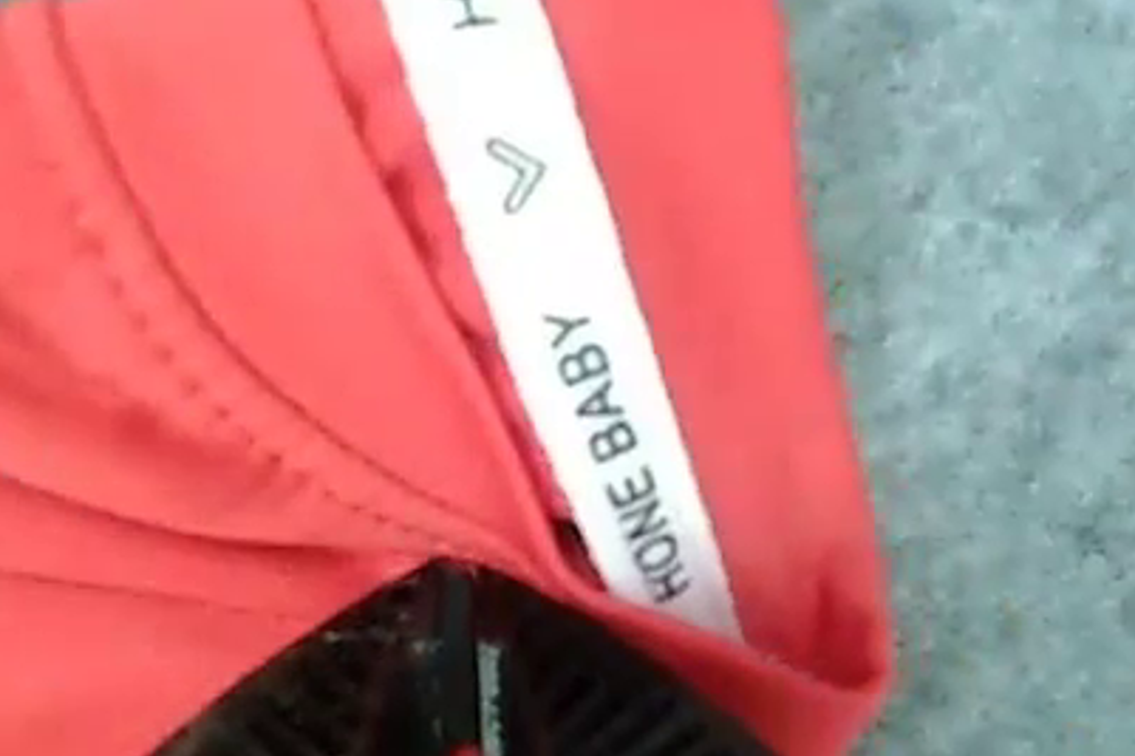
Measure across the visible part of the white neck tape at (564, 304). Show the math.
Physical span: about 1.2 cm
Opposite edges: (491, 310), (624, 262)
Apparent span = sqrt((624 - 491)^2 + (310 - 262)^2) = 141 px
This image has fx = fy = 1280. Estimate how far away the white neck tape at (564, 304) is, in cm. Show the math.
Distance = focal length * physical span / apparent span = 1280 * 1.2 / 141 = 10.9 cm
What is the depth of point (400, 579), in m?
0.120
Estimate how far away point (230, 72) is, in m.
0.107
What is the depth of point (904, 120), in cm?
11.3
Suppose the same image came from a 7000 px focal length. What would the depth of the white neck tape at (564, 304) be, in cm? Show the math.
Distance = focal length * physical span / apparent span = 7000 * 1.2 / 141 = 59.6 cm
